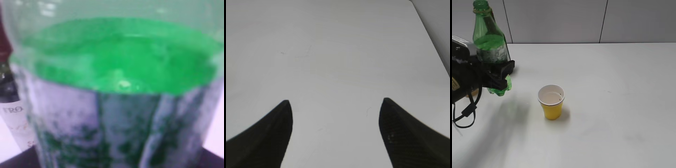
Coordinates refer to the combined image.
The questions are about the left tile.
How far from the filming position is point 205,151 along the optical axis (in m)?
0.072

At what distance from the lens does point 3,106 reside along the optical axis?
0.185 meters

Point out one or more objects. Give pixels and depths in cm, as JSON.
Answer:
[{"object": "dark wine bottle", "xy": [9, 105], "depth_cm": 19.0}]

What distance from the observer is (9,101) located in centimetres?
18.9

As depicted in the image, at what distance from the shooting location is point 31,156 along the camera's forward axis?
68 mm

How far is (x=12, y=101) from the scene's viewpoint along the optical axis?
0.628 feet

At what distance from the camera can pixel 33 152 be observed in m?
0.071
